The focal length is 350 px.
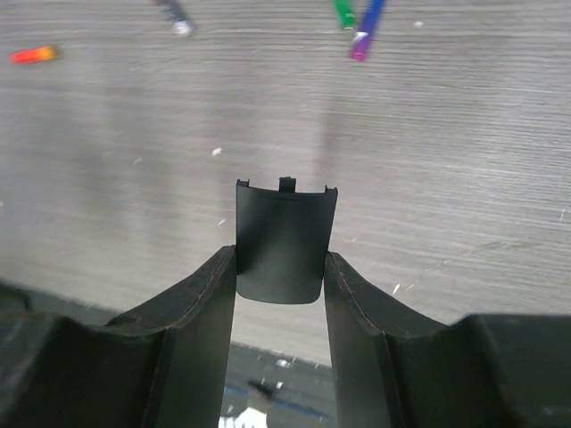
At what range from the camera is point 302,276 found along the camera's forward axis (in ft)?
0.462

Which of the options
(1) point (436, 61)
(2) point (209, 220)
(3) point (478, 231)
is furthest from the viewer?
(2) point (209, 220)

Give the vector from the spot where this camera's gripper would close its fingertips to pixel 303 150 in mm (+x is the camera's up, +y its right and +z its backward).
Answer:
(67, 16, -120)

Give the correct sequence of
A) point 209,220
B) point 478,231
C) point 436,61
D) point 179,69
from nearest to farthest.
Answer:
point 436,61, point 478,231, point 179,69, point 209,220

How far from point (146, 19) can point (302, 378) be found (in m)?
0.345

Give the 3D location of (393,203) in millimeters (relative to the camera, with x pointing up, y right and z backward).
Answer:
(8, 81, -264)

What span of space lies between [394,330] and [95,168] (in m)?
0.339

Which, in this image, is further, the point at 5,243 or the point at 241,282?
the point at 5,243

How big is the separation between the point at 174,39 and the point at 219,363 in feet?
0.840

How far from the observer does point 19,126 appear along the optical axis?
0.339 metres

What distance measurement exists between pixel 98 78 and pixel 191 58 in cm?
9.3

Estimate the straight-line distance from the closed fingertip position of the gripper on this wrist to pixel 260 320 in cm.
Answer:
20.3

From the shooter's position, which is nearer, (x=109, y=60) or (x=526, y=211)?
(x=526, y=211)

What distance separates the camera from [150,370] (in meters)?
0.054

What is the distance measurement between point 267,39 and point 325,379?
0.300 m

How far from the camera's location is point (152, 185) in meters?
0.318

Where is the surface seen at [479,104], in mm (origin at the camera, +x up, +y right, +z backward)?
(72, 127, -228)

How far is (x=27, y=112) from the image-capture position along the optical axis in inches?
13.03

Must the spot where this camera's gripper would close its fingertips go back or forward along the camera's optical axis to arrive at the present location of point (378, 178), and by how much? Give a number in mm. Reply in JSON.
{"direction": "forward", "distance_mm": 112}

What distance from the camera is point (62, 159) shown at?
0.337 metres

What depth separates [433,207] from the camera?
10.10 inches

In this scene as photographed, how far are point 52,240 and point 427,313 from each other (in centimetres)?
38.5

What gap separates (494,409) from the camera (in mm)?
32

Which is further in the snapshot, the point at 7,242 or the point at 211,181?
the point at 7,242

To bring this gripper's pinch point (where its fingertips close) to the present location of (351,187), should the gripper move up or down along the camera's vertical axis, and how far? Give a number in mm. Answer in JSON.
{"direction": "up", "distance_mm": 38}

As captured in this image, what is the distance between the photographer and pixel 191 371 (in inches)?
2.81

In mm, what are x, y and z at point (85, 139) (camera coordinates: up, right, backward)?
(69, -188, -322)
